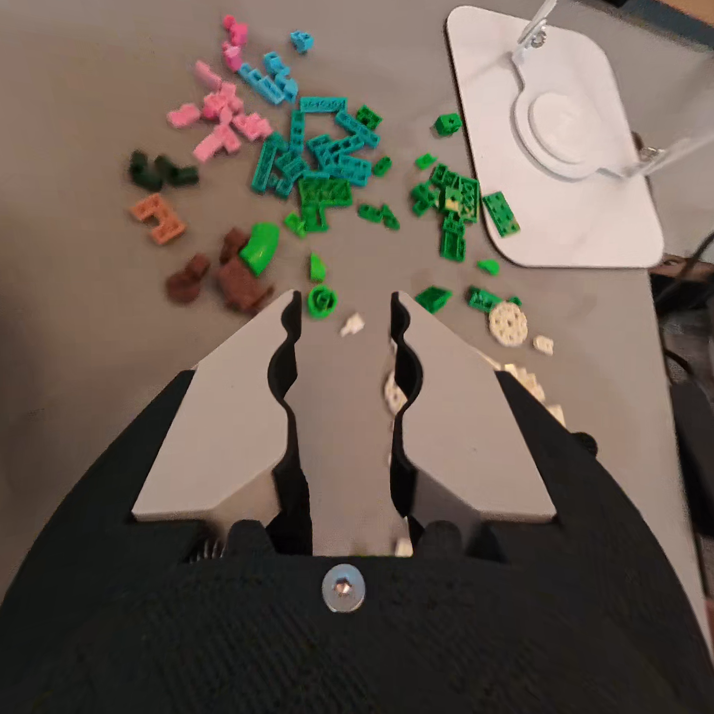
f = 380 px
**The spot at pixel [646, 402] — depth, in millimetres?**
About 275 millimetres from the camera.

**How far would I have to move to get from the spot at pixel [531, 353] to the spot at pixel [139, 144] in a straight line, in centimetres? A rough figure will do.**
They're about 27 centimetres apart.

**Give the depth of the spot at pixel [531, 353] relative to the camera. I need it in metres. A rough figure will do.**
It's 0.25 metres away.

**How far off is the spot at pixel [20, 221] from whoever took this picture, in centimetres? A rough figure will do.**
Approximately 17 centimetres.

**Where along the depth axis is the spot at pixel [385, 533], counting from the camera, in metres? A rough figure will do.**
The camera is 0.20 metres from the spot at pixel [385, 533].

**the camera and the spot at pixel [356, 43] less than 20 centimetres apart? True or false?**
false

